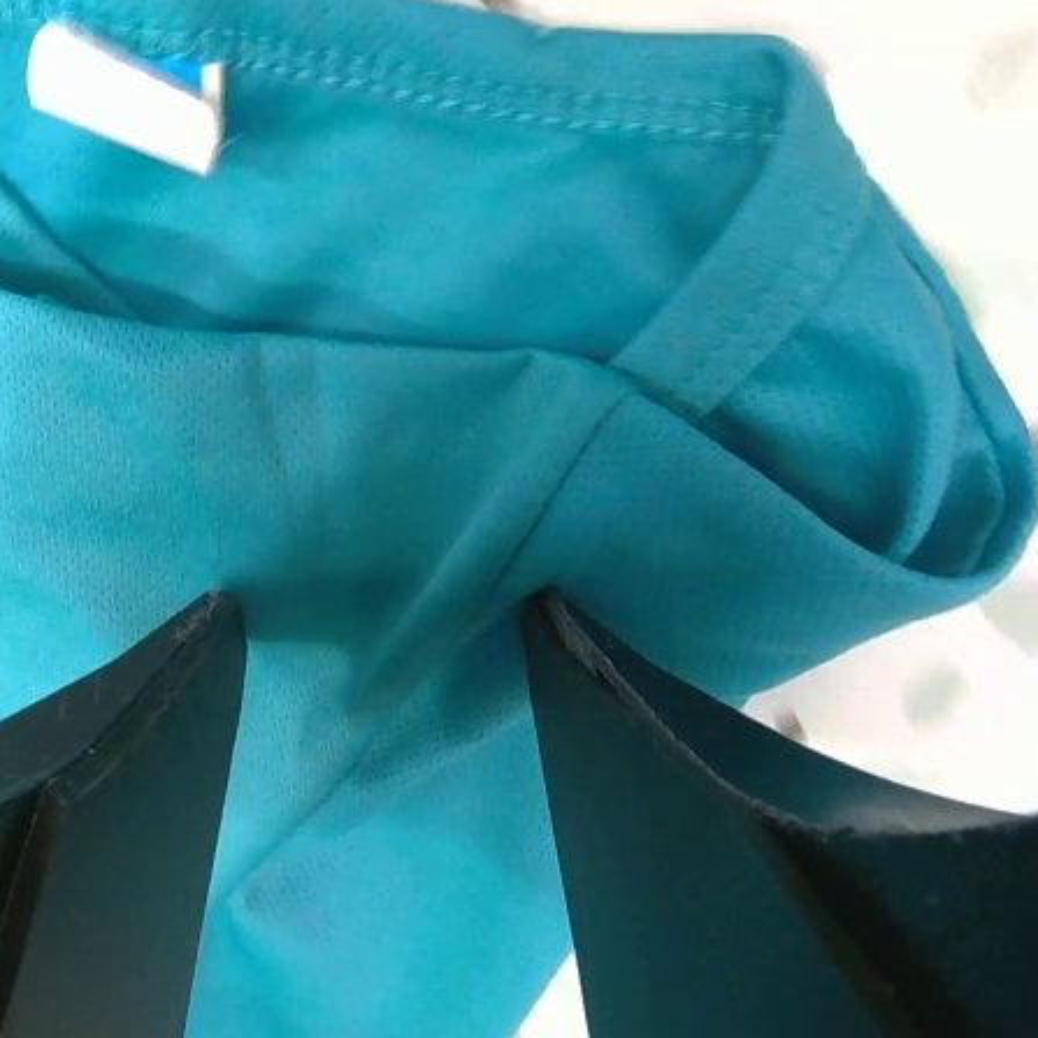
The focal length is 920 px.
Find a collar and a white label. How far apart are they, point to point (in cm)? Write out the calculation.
Collar: at (744, 272), depth ≈ 11.4 cm
White label: at (121, 98), depth ≈ 11.8 cm
Gap in the image plane ≈ 8.3 cm
Depth gap = 11.8 - 11.4 = 0.4 cm
Straight-line distance = √(gap in the image plane² + depth gap²) = √(8.3² + 0.4²) = 8.3 cm
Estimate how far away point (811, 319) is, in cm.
11.6
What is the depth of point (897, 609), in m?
0.126
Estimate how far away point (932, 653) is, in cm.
13.8
